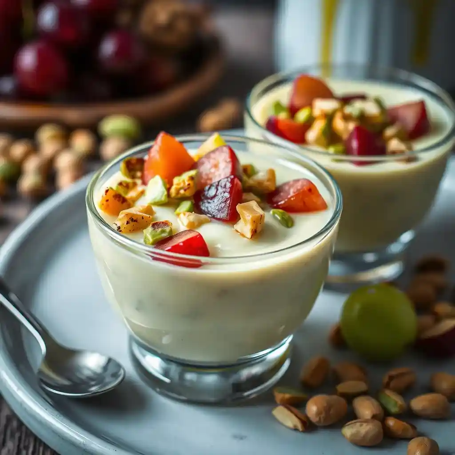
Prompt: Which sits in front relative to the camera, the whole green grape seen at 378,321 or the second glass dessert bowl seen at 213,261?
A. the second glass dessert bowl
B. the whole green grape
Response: A.

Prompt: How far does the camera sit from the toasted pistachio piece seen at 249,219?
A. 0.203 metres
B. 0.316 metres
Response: B.

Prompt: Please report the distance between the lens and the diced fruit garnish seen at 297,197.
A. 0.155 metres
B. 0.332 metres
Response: B.

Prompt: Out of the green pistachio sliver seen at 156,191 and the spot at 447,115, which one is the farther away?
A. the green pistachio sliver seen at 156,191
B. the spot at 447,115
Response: B.

